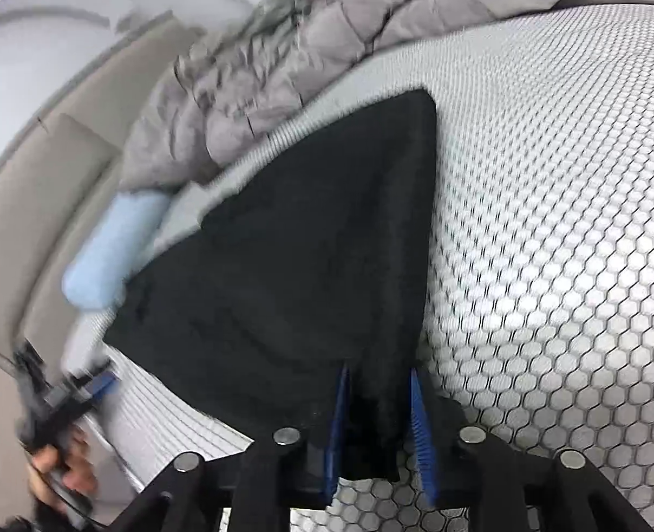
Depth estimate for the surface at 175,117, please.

84.1 cm

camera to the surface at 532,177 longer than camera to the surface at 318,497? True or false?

true

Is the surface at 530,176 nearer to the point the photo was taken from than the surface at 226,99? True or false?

true

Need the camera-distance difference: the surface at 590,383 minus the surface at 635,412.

2.1 cm

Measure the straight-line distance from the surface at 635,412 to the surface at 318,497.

11.9 cm

